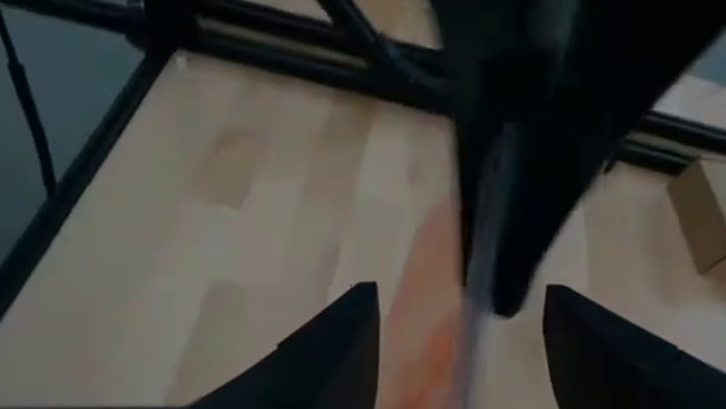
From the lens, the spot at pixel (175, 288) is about 37.9 cm away.
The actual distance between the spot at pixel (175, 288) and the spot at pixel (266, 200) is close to 10.1 cm.
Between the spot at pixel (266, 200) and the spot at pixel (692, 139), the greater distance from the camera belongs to the spot at pixel (692, 139).
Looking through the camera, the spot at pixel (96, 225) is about 40.0 cm away.
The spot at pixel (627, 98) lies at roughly 7.2 cm from the camera.
